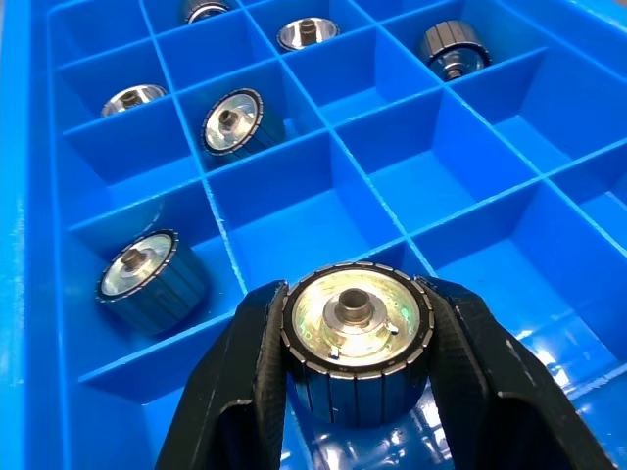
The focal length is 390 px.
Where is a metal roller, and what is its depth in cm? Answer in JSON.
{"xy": [358, 330], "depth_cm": 9.1}
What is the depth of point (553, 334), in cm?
12.6
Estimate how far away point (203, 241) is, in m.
0.16
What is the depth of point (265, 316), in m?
0.09
